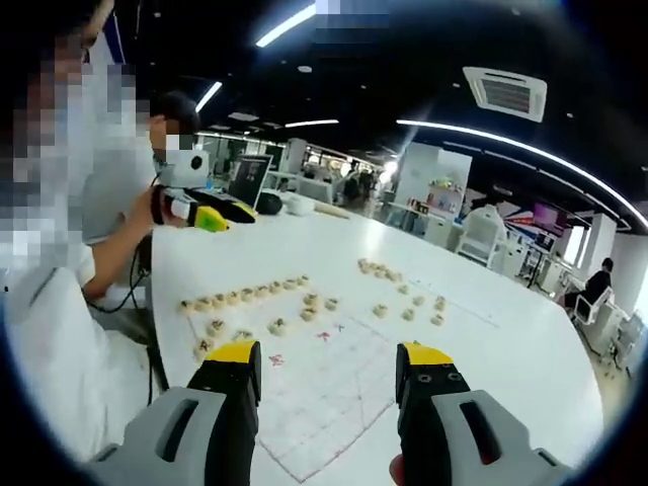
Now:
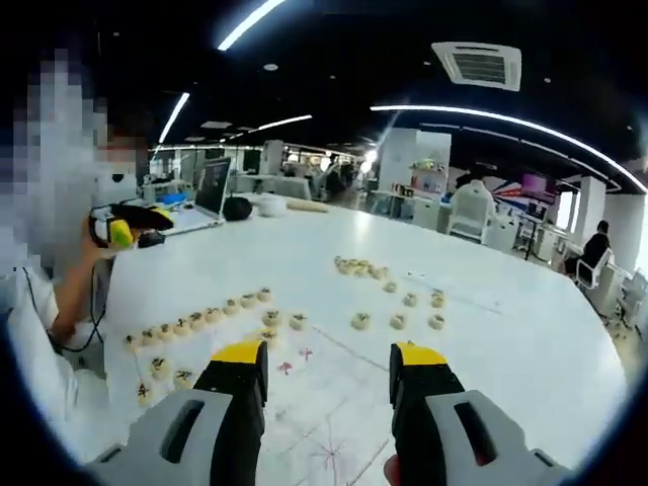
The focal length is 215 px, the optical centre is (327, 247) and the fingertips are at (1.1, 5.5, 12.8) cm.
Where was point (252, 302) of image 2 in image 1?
[294, 286]
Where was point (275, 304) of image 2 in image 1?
[313, 289]
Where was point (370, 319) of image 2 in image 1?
[387, 310]
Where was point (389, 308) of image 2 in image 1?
[401, 304]
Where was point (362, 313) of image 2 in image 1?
[382, 304]
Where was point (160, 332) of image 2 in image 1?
[215, 300]
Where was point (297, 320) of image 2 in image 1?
[332, 303]
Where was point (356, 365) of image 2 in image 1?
[376, 341]
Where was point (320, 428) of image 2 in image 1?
[348, 384]
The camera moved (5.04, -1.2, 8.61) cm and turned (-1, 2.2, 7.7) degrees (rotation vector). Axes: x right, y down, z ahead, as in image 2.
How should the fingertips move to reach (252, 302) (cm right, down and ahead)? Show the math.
Match in image 1: (294, 286)
Lens distortion: too large to triangulate
Depth by eye ≈ 32.7 cm
Right of the camera ≈ -12.1 cm
Down from the camera ≈ 8.9 cm
Offset = (right, down, depth) - fingertips = (-12.1, 8.9, 32.7) - (1.1, 5.5, 12.8) = (-13.2, 3.4, 19.9) cm
Is that point where the fingertips would close? no
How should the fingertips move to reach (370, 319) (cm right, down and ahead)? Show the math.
Match in image 1: (387, 310)
Lens distortion: small
Corrected for the turn = (387, 310) rotated by (1, -2.2, -7.7) degrees = (385, 297)
Parallax in y = 297 - 319 = -22 px
Pixels from centre = 297 - 247 = 50 px
Depth = (focal length * move down - pixels from centre * move ahead) / parallax = (215 * (-1.2) - 50 * 8.61) / (-22) = (-258 - 430.5) / (-22) = -688.5 / (-22) = 31.3 cm
Right of the camera ≈ 6.7 cm
Down from the camera ≈ 11.1 cm
Offset = (right, down, depth) - fingertips = (6.7, 11.1, 31.3) - (1.1, 5.5, 12.8) = (5.6, 5.6, 18.5) cm
Is that point where the fingertips would close? no
